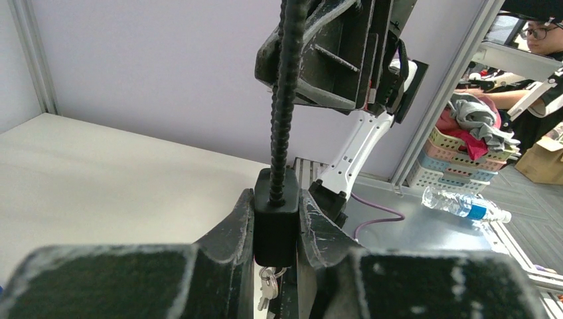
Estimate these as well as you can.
How far does the camera sit from point (390, 123)? Tell me briefly. Along the camera's viewing axis, point (390, 123) is 52 cm out.
What's the additional depth of point (87, 142) compared with point (372, 50)? Answer in a sentence. From the viewpoint, point (87, 142) is farther than point (372, 50) by approximately 54 cm.
How far away does point (507, 16) sit from the point where this was shot? Answer in a sentence. From the look of it, point (507, 16) is 74 cm from the camera.
I want the depth gap: how far behind point (297, 22) is point (78, 216)? Answer in a sentence. The additional distance from the camera to point (78, 216), beyond point (297, 22), is 46 cm.
What depth does the camera see point (366, 18) at? Answer in a sentence. From the look of it, point (366, 18) is 17 cm from the camera.
